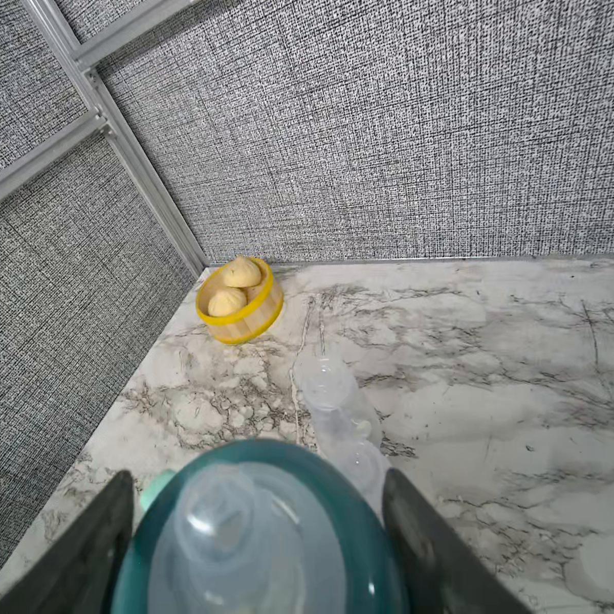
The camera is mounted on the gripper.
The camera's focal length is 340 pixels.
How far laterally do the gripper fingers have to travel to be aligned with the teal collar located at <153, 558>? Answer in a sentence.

Taken left-right from the claw, the teal collar located at <153, 558> is located 2.3 cm left.

